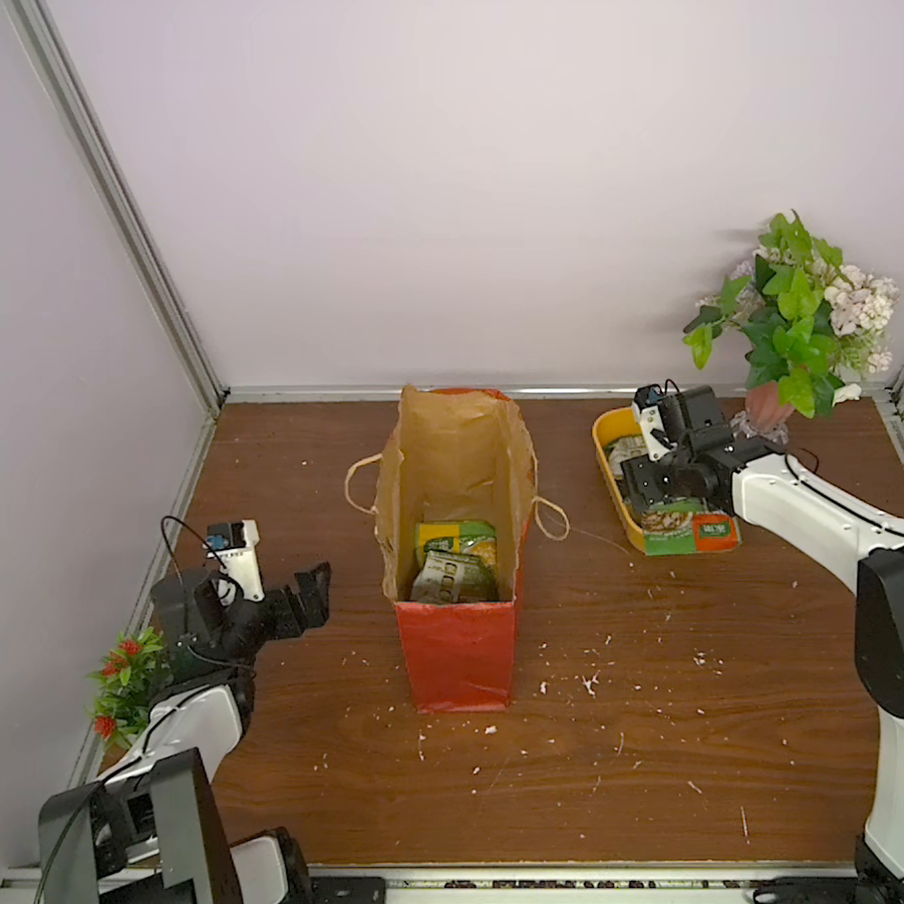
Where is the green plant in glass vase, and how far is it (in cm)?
(797, 305), 88.8 cm
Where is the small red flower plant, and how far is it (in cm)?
(133, 672), 75.7 cm
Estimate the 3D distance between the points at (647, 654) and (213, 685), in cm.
53.2
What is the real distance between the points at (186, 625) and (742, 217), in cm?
85.2
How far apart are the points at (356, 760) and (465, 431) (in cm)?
41.8
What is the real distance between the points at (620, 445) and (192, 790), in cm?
80.8
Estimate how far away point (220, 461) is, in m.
1.170
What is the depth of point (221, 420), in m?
1.260
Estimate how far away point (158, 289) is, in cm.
107.4
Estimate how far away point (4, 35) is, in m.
0.799
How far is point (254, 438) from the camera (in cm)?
119.0
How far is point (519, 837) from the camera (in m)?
0.804
